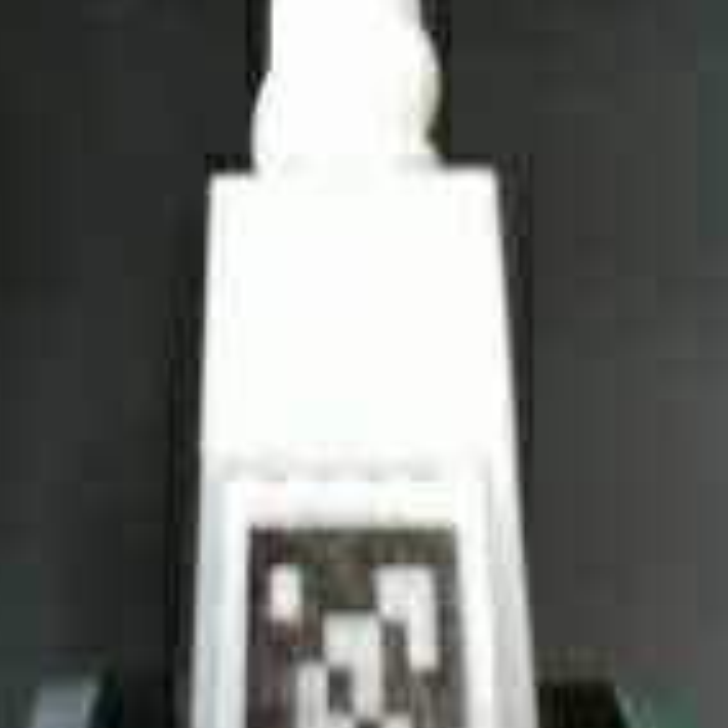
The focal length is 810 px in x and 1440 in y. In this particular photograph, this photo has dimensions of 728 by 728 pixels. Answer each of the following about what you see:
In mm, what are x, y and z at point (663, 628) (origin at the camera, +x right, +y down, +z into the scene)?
(43, 21, 123)

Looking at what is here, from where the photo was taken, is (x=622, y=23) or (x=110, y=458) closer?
(x=110, y=458)

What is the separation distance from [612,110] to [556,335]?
0.089 ft

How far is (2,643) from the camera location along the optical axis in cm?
11.7

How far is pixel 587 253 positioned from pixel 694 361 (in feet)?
0.06

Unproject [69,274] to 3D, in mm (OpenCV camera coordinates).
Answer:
(-49, -8, 131)

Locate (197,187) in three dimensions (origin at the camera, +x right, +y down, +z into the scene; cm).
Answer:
(-2.8, -1.7, 13.6)

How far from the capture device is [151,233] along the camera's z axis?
0.438 ft

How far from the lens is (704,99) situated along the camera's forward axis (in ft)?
0.47

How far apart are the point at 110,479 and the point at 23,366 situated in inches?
0.74

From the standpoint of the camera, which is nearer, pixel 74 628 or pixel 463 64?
pixel 74 628

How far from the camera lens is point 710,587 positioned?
12.4cm

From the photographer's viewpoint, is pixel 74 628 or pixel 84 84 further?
pixel 84 84

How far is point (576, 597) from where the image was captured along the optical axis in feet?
0.40

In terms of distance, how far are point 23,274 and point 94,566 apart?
0.03m

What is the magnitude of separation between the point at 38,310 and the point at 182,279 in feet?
0.08

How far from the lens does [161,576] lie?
12.0 centimetres

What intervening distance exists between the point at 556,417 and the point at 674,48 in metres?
0.05

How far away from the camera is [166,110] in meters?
0.14

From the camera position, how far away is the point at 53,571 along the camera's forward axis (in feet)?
0.39

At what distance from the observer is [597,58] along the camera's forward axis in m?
0.14
